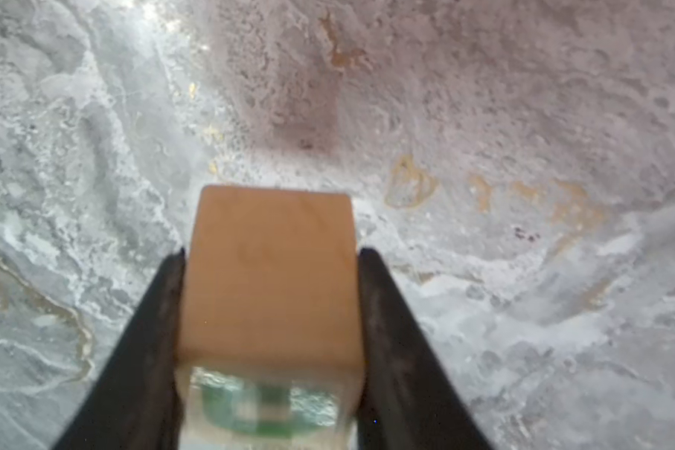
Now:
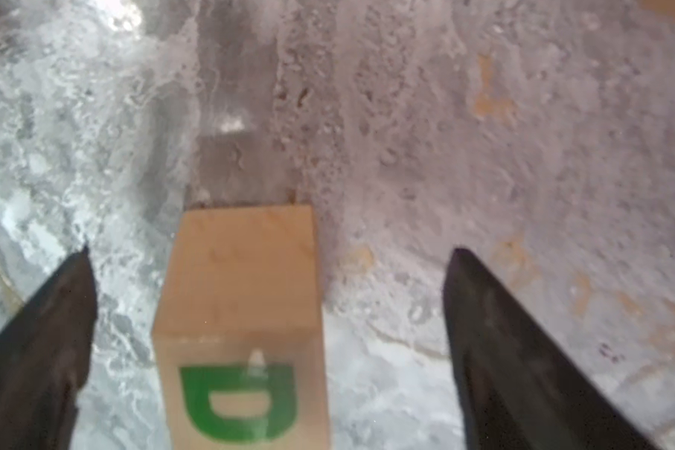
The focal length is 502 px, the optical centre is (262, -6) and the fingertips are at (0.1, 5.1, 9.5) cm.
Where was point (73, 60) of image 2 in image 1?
[12, 106]
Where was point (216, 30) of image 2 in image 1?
[108, 55]
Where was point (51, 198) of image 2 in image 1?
[34, 212]
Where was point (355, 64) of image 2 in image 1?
[224, 53]
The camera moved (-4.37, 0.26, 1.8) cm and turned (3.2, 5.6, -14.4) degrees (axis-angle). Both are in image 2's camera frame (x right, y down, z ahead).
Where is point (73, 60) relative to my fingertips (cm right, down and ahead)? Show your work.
Match in image 1: (12, 106)
Lens distortion: small
Corrected for the turn = (12, 106) rotated by (-3.2, -5.6, 14.4) degrees = (-81, 66)
Shift in x = -81 - 73 = -154 px
Pixels from centre = -81 - 262 = -343 px
Depth = (focal length · move right - pixels from centre · move ahead) / shift = (502 · (-4.37) - (-343) · 1.8) / (-154) = (-2193.74 - (-617.4)) / (-154) = -1576.34 / (-154) = 10.2 cm
Right of the camera = (x - centre x) · depth / focal length = (73 - 262) · 10.2 / 502 = -3.8 cm
Down from the camera = (y - centre y) · depth / focal length = (60 - (-6)) · 10.2 / 502 = 1.3 cm
Offset = (right, down, depth) - fingertips = (-3.8, 1.3, 10.2) - (0.1, 5.1, 9.5) = (-3.9, -3.8, 0.7) cm
If I closed now, would that point be between the fingertips? no
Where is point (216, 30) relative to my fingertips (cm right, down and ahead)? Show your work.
Match in image 1: (108, 55)
Lens distortion: small
Corrected for the turn = (108, 55) rotated by (-3.2, -5.6, 14.4) degrees = (37, 38)
Shift in x = 37 - 216 = -179 px
Pixels from centre = 37 - 262 = -225 px
Depth = (focal length · move right - pixels from centre · move ahead) / shift = (502 · (-4.37) - (-225) · 1.8) / (-179) = (-2193.74 - (-405)) / (-179) = -1788.74 / (-179) = 10.0 cm
Right of the camera = (x - centre x) · depth / focal length = (216 - 262) · 10.0 / 502 = -0.9 cm
Down from the camera = (y - centre y) · depth / focal length = (30 - (-6)) · 10.0 / 502 = 0.7 cm
Offset = (right, down, depth) - fingertips = (-0.9, 0.7, 10.0) - (0.1, 5.1, 9.5) = (-1.0, -4.4, 0.5) cm
If I closed now, would that point be between the fingertips? no
